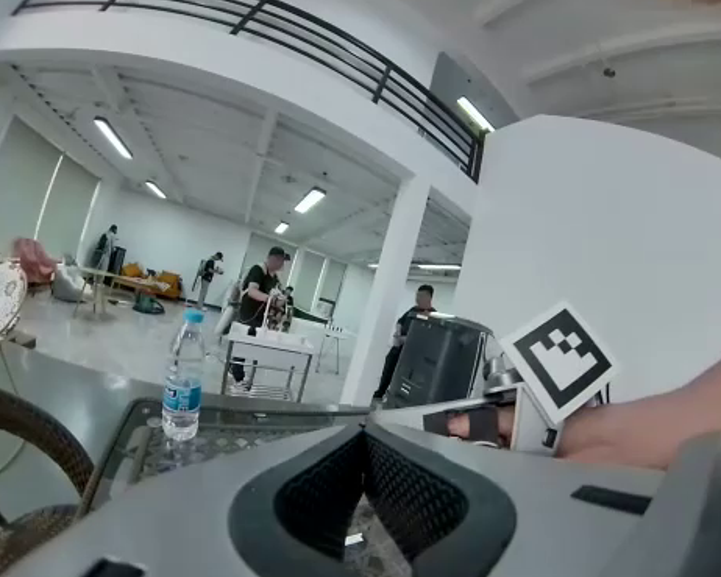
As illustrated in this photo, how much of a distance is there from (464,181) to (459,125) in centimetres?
88.6

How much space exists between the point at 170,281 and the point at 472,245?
5.690 m

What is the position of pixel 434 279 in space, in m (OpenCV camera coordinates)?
(1.613, -0.201, 5.031)

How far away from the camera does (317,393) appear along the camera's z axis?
8.469 ft

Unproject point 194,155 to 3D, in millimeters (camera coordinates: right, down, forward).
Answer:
(-2339, -1955, 2756)

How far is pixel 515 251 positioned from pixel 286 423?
2366mm

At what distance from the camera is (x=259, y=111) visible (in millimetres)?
1886

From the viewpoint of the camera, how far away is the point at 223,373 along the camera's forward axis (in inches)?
59.31

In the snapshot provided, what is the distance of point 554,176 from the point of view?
183.2 centimetres

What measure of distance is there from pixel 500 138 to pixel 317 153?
7.256 ft

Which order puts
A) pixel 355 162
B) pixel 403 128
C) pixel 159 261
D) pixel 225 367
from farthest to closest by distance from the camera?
pixel 159 261, pixel 355 162, pixel 403 128, pixel 225 367

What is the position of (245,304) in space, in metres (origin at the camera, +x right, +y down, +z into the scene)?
(-1.109, 0.146, 2.145)

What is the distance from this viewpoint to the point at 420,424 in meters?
0.149

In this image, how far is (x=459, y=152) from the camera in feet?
8.759

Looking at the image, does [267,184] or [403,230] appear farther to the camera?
[267,184]

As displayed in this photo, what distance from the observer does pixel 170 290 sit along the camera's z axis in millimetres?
4340

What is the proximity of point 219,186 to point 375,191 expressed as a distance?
2822 millimetres

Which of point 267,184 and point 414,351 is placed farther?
point 267,184

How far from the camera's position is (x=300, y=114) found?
1.603 m

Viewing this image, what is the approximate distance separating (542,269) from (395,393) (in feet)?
5.458

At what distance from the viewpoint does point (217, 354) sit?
272.9 centimetres

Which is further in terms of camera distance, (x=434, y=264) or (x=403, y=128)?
(x=434, y=264)

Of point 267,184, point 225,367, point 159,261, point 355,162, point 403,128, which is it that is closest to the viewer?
point 225,367
